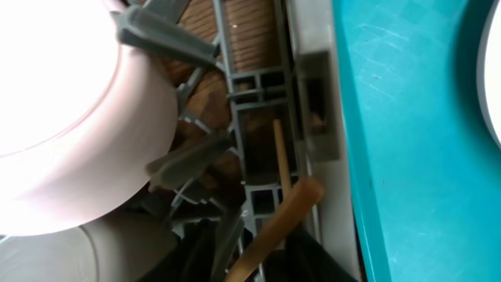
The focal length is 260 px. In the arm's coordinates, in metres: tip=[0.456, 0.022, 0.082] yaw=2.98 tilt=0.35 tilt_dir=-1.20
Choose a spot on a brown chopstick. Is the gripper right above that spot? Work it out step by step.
Brown chopstick: pixel (282, 160)
Spot straight below the gripper: (269, 179)
Gap right in the picture: about 0.007 m
Gap up in the picture: about 0.012 m
Picture right, in the arm's axes = (cos(yaw), sin(yaw)) = (cos(2.98), sin(2.98)) = (-0.987, 0.161)
Picture up, in the arm's axes = (-sin(yaw), cos(yaw)) = (-0.161, -0.987)
Move = gap right * picture right + gap up * picture up = 0.007 * (-0.987, 0.161) + 0.012 * (-0.161, -0.987) = (-0.009, -0.011) m
Target = tip + move = (0.456, 0.022) + (-0.009, -0.011) = (0.447, 0.011) m
Distance to move = sqrt((-0.009)^2 + (-0.011)^2) = 0.014 m
Lined up (within 0.02 m)? 0.014 < 0.02, so yes
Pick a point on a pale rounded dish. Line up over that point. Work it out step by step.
Pale rounded dish: pixel (70, 254)
Spot straight below the gripper: (269, 179)
Gap right in the picture: about -0.083 m
Gap up in the picture: about -0.022 m
Picture right, in the arm's axes = (cos(yaw), sin(yaw)) = (cos(2.98), sin(2.98)) = (-0.987, 0.161)
Picture up, in the arm's axes = (-sin(yaw), cos(yaw)) = (-0.161, -0.987)
Move = gap right * picture right + gap up * picture up = -0.083 * (-0.987, 0.161) + (-0.022) * (-0.161, -0.987) = (0.085, 0.008) m
Target = tip + move = (0.456, 0.022) + (0.085, 0.008) = (0.541, 0.030) m
Distance to move = sqrt(0.085^2 + 0.008^2) = 0.085 m
Lined up before the move (within 0.02 m)? 0.085 >= 0.02, so no
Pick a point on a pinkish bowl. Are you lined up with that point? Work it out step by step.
Pinkish bowl: pixel (70, 110)
Spot straight below the gripper: (269, 179)
Gap right in the picture: about -0.064 m
Gap up in the picture: about 0.044 m
Picture right, in the arm's axes = (cos(yaw), sin(yaw)) = (cos(2.98), sin(2.98)) = (-0.987, 0.161)
Picture up, in the arm's axes = (-sin(yaw), cos(yaw)) = (-0.161, -0.987)
Move = gap right * picture right + gap up * picture up = -0.064 * (-0.987, 0.161) + 0.044 * (-0.161, -0.987) = (0.056, -0.054) m
Target = tip + move = (0.456, 0.022) + (0.056, -0.054) = (0.512, -0.032) m
Distance to move = sqrt(0.056^2 + (-0.054)^2) = 0.078 m
Lined up (within 0.02 m)? 0.078 >= 0.02, so no
